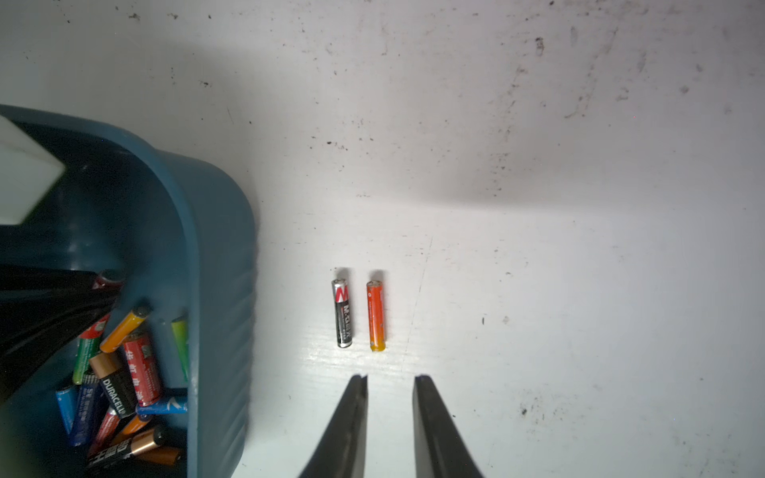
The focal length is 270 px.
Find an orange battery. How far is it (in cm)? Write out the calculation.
Location: (373, 286)
Opposite edges: (374, 280), (377, 350)
Size in pixels = sqrt((377 - 374)^2 + (350 - 280)^2) = 70 px
Real size ≈ 4.4 cm
Depth = focal length * real size / size in pixels = 270 * 4.4 / 70 = 17.0 cm
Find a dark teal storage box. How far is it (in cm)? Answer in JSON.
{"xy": [144, 211], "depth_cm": 18.4}
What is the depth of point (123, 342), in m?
0.195
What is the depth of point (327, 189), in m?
0.170
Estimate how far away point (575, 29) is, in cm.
14.6
